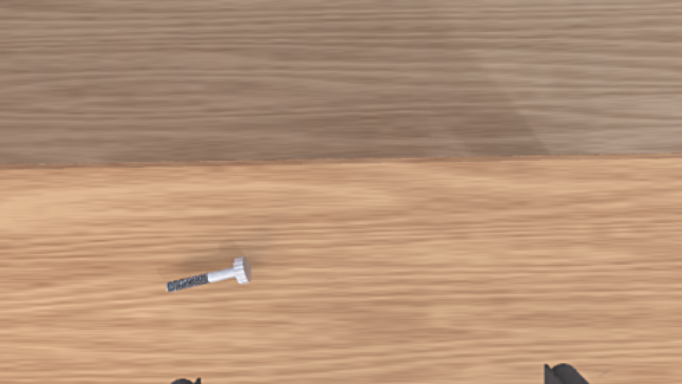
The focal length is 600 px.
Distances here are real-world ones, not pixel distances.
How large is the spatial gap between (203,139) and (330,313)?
72.3 centimetres

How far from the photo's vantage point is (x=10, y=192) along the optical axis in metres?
0.281

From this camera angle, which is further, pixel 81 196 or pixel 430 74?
pixel 430 74

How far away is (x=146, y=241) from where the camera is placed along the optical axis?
278 mm

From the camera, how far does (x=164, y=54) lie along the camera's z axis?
947mm

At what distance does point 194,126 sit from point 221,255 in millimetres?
710

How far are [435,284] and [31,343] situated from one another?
187 millimetres

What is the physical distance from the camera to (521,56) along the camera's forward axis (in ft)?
2.965

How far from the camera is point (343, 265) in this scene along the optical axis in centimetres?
27.2

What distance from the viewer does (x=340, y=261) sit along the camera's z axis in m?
0.272

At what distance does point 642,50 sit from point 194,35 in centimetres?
69.4

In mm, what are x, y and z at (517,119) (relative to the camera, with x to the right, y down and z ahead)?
(275, -112, 911)

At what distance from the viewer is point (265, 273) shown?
275mm

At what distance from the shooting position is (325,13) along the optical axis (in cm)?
92.3

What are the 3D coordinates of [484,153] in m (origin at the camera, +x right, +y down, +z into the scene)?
(0.224, -0.061, 0.919)
